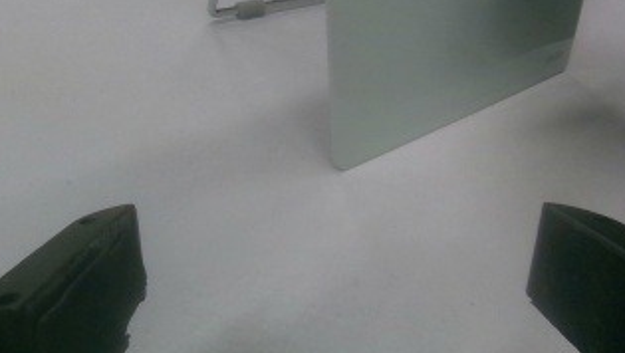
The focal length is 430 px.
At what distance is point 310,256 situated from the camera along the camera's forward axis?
0.530 ft

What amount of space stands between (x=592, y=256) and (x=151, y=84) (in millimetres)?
202

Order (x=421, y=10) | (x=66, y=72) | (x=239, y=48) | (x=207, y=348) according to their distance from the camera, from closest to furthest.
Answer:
(x=207, y=348)
(x=421, y=10)
(x=66, y=72)
(x=239, y=48)

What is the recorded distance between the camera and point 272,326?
0.140 m

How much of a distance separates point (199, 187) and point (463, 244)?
0.366 feet

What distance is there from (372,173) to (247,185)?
0.058 m

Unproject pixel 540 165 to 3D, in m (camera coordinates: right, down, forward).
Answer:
(0.118, -0.005, 0.228)

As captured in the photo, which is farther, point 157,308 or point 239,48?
point 239,48

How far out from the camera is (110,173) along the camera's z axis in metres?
0.173

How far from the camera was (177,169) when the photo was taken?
0.181 m

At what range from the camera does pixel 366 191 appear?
191 millimetres

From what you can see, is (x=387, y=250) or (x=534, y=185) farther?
(x=534, y=185)

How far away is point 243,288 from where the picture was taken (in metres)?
0.147

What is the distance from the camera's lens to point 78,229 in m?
0.075

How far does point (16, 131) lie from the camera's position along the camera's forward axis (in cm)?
17.9

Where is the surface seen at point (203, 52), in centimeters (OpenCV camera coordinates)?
(-6.2, -7.0, 24.6)

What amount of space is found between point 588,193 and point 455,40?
0.330 feet

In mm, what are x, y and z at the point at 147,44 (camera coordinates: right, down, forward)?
(-93, -74, 241)

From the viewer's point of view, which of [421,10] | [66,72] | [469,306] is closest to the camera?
[469,306]

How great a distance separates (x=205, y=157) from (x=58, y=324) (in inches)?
5.23

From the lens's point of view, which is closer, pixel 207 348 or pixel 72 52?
pixel 207 348

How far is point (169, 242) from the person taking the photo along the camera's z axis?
6.12 inches

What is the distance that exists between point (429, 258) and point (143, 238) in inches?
4.33
